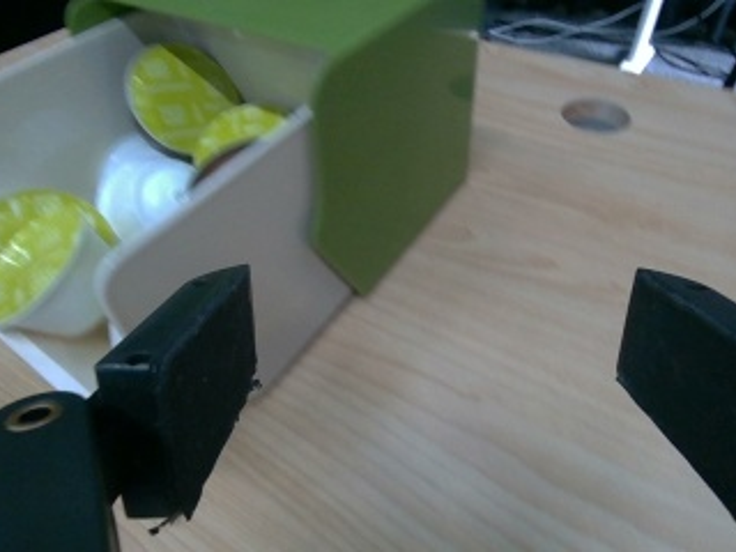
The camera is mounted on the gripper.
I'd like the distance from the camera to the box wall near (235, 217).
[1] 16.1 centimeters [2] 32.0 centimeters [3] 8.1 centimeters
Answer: [1] 16.1 centimeters
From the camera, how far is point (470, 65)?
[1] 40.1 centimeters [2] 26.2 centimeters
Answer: [2] 26.2 centimeters
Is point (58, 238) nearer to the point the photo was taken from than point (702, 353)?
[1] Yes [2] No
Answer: [2] No
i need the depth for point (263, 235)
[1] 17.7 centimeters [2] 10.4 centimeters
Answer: [1] 17.7 centimeters
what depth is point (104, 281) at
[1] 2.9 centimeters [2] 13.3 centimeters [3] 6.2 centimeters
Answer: [2] 13.3 centimeters
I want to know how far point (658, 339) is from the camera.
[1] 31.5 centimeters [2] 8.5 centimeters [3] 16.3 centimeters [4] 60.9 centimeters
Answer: [2] 8.5 centimeters
